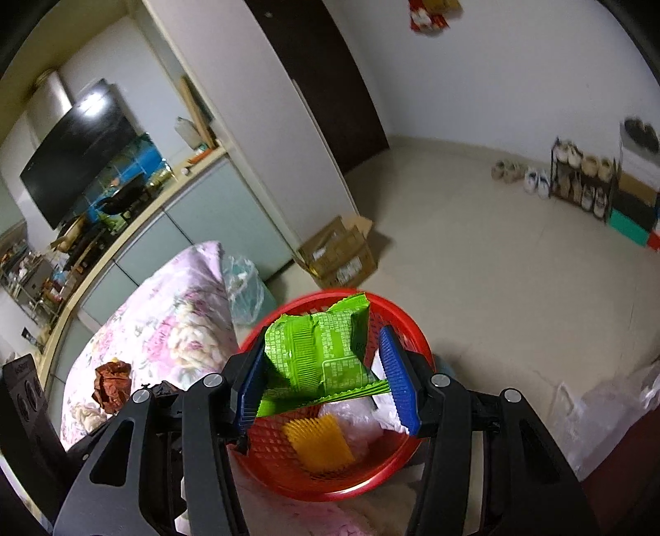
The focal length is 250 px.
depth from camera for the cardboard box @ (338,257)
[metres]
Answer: 1.030 metres
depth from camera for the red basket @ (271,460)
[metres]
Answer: 0.191 metres
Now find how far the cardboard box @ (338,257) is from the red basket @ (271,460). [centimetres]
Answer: 87.7 centimetres
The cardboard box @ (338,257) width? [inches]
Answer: 12.2 inches
